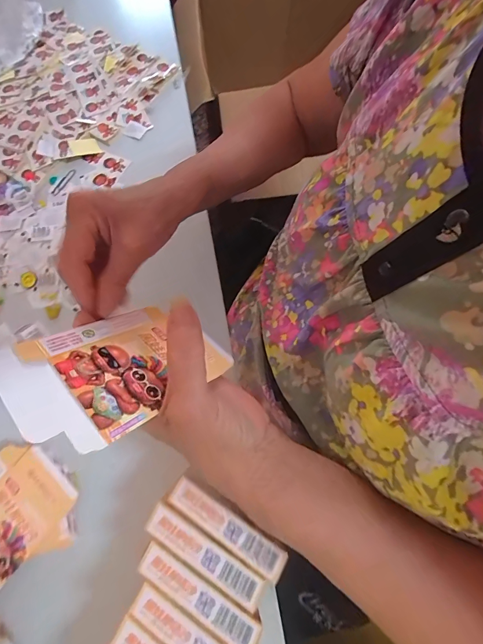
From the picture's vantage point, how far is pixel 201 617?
9.74 inches

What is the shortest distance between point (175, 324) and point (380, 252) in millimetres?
124

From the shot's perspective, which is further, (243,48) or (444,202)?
(243,48)

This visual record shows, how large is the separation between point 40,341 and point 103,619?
252 millimetres

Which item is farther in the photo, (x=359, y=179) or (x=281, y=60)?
(x=281, y=60)

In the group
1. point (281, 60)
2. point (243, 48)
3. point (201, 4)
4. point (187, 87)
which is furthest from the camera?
point (281, 60)

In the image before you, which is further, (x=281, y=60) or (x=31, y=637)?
(x=281, y=60)

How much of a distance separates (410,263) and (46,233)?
0.39 meters

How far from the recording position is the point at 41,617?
0.957 feet

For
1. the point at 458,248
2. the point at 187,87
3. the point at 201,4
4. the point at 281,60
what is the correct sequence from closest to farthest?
the point at 458,248, the point at 187,87, the point at 201,4, the point at 281,60

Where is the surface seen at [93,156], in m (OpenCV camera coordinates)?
(-0.211, -0.239, 0.416)

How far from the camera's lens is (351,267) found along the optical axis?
0.23 m

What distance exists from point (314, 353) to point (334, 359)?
0.124 ft

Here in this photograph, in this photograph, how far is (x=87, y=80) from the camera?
434 mm

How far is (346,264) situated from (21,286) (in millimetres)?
361

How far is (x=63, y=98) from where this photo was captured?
42.5 cm

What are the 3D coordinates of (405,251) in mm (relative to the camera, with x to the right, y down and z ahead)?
(82, -39, 182)

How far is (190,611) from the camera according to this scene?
0.25 m

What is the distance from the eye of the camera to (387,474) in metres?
0.22

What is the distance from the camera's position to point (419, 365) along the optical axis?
0.589 ft

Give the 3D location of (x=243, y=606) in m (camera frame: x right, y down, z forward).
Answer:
(-0.003, 0.187, 0.250)

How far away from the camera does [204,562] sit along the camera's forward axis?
25.5cm
